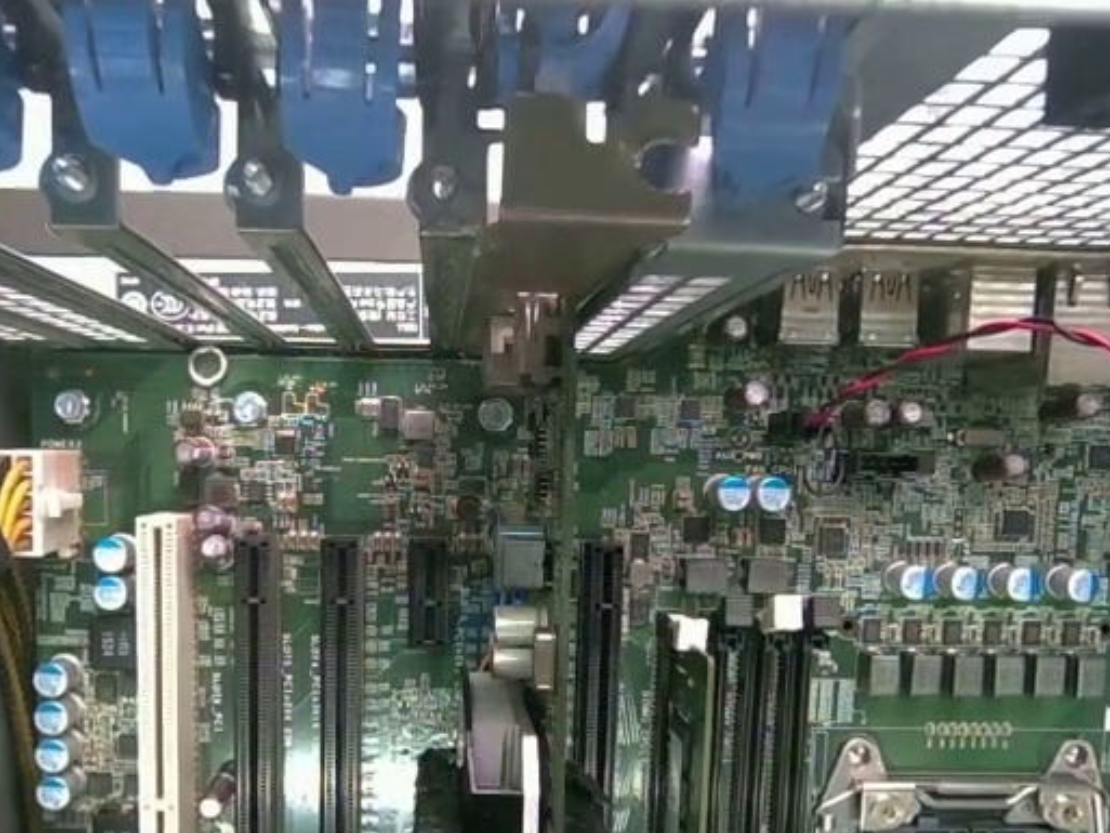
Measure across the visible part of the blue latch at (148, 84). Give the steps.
Physical size ≈ 1.3 cm
Edges: (75, 100), (211, 71)
Apparent size = √((211 - 75)² + (100 - 71)²) = 139 px
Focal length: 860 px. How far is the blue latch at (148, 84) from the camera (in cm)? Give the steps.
Distance from the camera = focal length · physical size / apparent size = 860 · 1.3 / 139 = 8.0 cm
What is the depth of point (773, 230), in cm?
9.4
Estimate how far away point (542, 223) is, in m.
0.093
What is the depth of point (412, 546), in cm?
20.2
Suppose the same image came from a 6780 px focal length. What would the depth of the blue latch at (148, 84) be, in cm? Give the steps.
Distance from the camera = focal length · physical size / apparent size = 6780 · 1.3 / 139 = 63.4 cm
